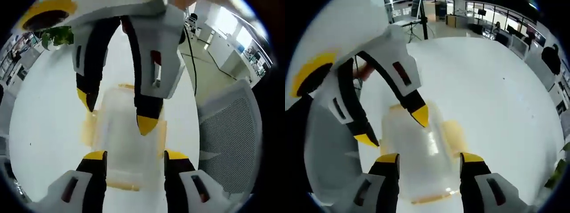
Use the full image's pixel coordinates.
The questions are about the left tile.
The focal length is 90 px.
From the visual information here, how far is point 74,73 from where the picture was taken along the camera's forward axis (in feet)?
0.90

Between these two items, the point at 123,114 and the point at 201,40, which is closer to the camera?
the point at 123,114

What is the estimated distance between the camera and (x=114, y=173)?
0.554ft

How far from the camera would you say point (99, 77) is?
0.327 ft

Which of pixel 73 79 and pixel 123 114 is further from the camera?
pixel 73 79

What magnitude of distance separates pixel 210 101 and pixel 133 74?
0.24 metres

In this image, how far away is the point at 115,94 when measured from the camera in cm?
24.5

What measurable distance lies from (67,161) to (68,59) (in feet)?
1.45

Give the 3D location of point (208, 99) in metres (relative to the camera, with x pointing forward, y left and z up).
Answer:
(0.207, -0.189, 0.021)

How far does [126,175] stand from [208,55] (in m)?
3.00

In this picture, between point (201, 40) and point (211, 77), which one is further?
point (201, 40)

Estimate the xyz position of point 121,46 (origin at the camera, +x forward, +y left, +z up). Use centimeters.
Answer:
(33.6, 7.8, 26.1)

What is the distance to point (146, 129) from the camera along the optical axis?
97 mm

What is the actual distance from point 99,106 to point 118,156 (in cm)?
13.4

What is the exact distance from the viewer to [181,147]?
19.7 centimetres

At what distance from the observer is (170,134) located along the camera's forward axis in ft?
0.69

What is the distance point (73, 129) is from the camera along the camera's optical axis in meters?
0.20
